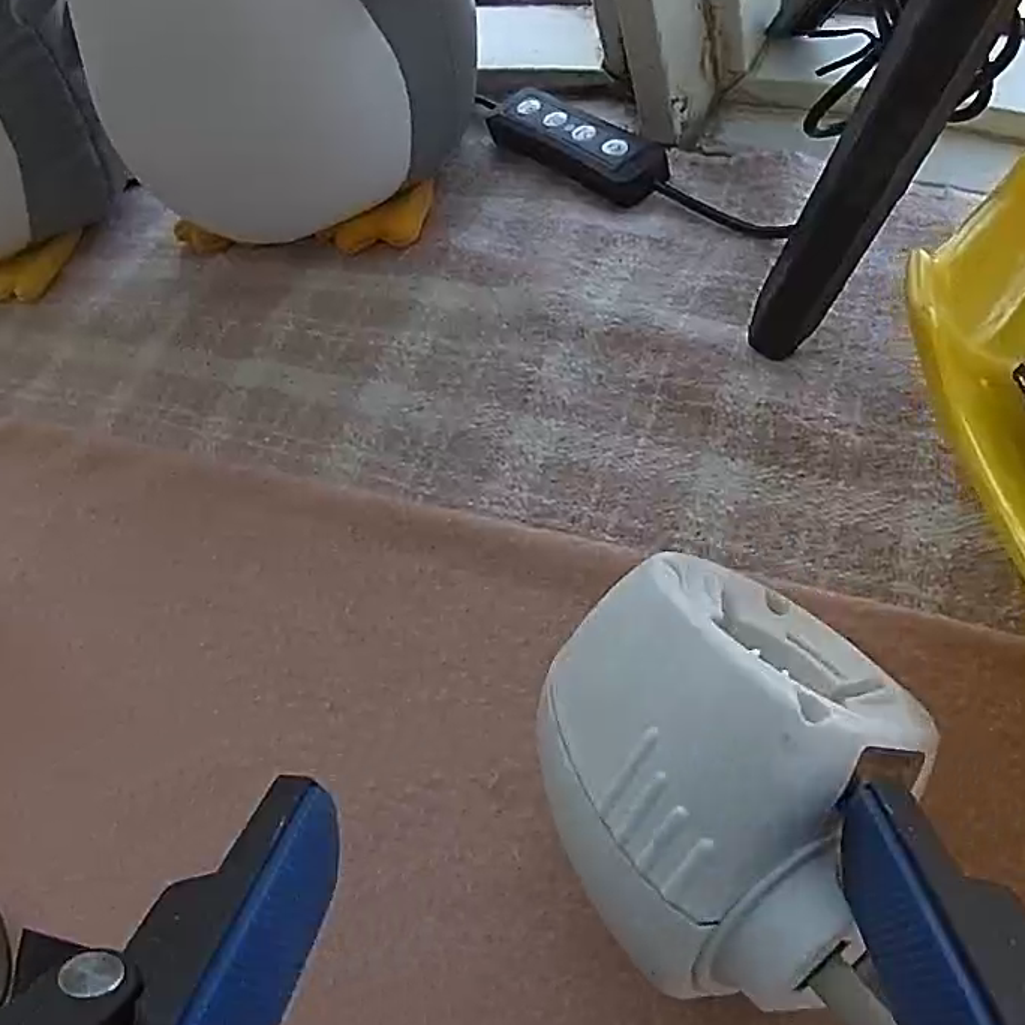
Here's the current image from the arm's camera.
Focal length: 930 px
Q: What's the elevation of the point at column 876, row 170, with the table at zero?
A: 0.050 m
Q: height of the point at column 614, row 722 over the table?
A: 0.050 m
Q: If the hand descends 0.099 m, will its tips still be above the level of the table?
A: no
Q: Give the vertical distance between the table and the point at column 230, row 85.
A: 0.069 m
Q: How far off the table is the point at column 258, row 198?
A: 0.028 m
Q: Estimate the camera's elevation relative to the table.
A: 0.171 m
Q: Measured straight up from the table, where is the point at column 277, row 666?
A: 0.000 m
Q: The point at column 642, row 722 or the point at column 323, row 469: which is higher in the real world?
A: the point at column 642, row 722
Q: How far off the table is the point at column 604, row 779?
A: 0.048 m
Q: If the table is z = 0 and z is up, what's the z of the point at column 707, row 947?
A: 0.045 m
